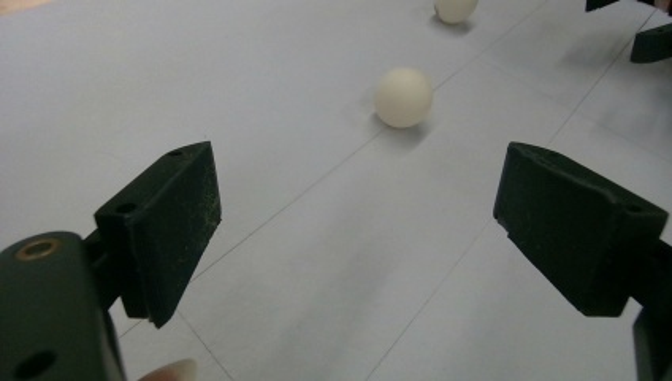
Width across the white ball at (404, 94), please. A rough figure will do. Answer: Roughly 4 centimeters.
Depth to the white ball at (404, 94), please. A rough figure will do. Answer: Roughly 22 centimeters.
